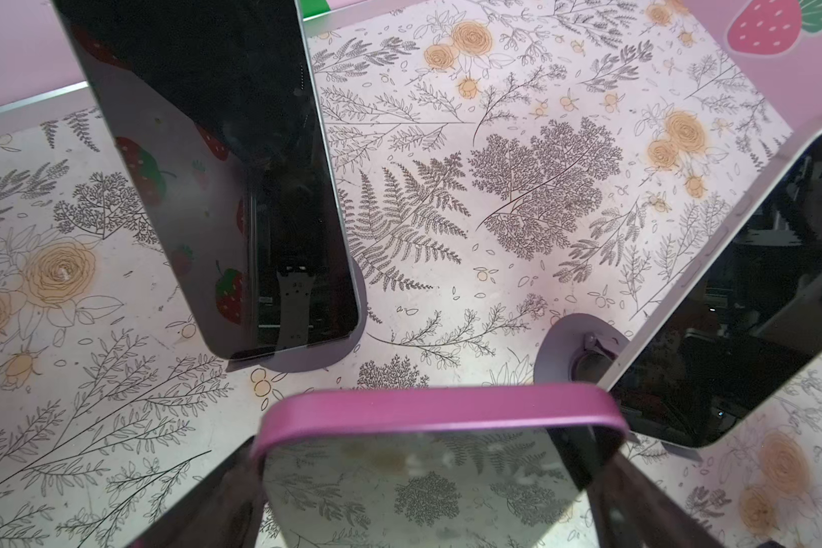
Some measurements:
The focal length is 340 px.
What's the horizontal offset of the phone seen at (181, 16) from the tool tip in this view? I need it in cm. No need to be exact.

Left 8 cm

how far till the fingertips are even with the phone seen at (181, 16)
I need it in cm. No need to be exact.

Around 7 cm

